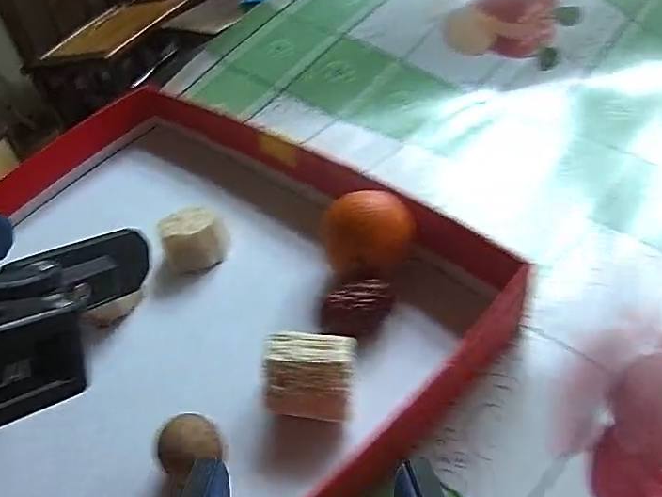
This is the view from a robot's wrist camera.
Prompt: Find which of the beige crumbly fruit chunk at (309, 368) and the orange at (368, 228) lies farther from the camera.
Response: The orange is deeper.

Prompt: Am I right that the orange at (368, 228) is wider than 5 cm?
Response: No

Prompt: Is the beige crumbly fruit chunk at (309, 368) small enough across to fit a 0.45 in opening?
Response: No

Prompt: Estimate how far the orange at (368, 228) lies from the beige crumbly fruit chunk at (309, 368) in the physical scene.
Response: Close to 6 cm.

